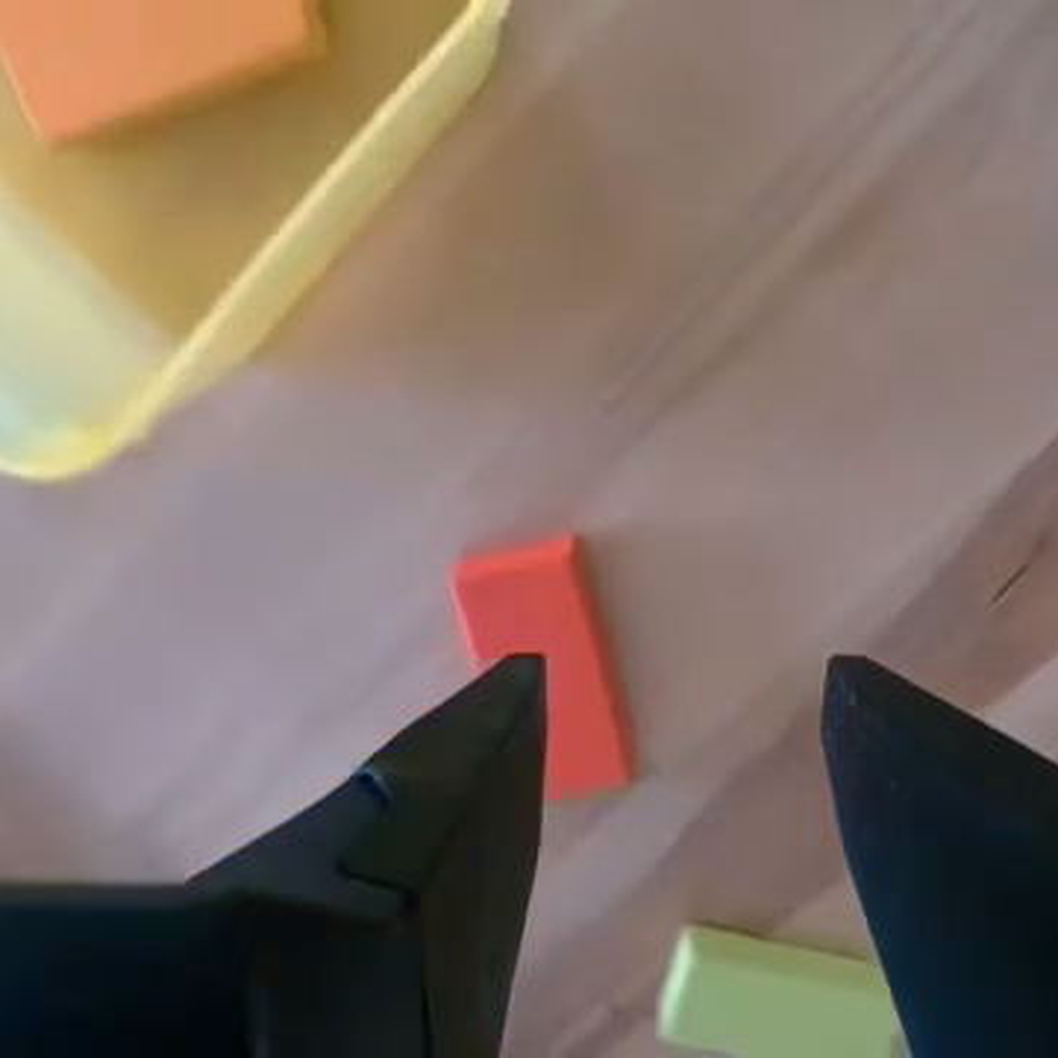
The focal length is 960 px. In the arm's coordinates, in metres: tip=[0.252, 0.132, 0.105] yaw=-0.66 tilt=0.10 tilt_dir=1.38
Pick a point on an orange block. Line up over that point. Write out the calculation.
Orange block: at (527, 606)
Where the gripper would land: (682, 489)
Gap right in the picture ≈ -0.036 m
Gap up in the picture ≈ -0.025 m
Picture right, in the arm's axes = (cos(yaw), sin(yaw)) = (cos(-0.66), sin(-0.66)) = (0.790, -0.613)
Picture up, in the arm's axes = (-sin(yaw), cos(yaw)) = (0.613, 0.790)
Move = gap right × picture right + gap up × picture up = -0.036 × (0.790, -0.613) + (-0.025) × (0.613, 0.790) = (-0.044, 0.002) m
Goal = tip + move = (0.252, 0.132) + (-0.044, 0.002) = (0.208, 0.134) m
Length of the move = √((-0.044)² + 0.002²) = 0.044 m
Already lined up (within 0.02 m)? 0.044 ≥ 0.02, so no
